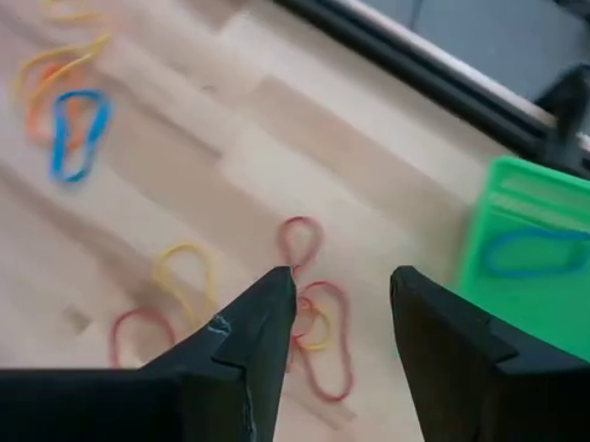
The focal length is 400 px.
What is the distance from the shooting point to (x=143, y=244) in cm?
28.3

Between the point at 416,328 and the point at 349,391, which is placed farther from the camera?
the point at 349,391

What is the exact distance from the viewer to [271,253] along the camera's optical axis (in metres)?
0.278

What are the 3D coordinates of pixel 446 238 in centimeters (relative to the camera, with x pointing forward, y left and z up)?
(27.3, -10.5, -1.2)

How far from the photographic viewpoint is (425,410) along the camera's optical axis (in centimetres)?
8.3

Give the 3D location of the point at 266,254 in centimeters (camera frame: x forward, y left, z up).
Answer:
(27.8, 2.0, -2.3)

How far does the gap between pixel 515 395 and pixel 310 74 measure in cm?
28.8

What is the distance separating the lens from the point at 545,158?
26.2 centimetres

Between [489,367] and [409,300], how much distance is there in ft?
0.100

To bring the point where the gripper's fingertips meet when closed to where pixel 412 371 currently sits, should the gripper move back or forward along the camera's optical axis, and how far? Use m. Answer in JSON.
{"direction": "back", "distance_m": 0.019}

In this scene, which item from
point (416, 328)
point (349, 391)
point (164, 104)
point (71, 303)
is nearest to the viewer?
point (416, 328)

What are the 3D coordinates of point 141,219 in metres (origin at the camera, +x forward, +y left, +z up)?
(0.288, 0.108, 0.001)

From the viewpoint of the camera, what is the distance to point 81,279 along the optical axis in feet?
0.919

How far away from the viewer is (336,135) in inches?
11.60

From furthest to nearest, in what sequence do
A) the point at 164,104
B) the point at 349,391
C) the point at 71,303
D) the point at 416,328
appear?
the point at 164,104 > the point at 71,303 > the point at 349,391 > the point at 416,328

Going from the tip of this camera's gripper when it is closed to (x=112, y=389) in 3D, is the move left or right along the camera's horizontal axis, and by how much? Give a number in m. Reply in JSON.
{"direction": "left", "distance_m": 0.030}

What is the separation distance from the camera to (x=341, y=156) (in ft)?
0.954

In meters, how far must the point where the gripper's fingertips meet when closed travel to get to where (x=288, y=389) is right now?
0.175

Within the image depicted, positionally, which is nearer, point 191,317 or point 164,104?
point 191,317

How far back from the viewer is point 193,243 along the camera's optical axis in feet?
0.924

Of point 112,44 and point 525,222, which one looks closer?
point 525,222

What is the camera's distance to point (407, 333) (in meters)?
0.091

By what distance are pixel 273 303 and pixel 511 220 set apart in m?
0.248

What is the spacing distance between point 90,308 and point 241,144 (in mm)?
154

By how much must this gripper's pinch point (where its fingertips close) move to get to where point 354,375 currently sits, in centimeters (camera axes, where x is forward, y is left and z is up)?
(14.8, -2.4, -8.1)

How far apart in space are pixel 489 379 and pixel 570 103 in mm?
280

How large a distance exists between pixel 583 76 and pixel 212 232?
0.275 meters
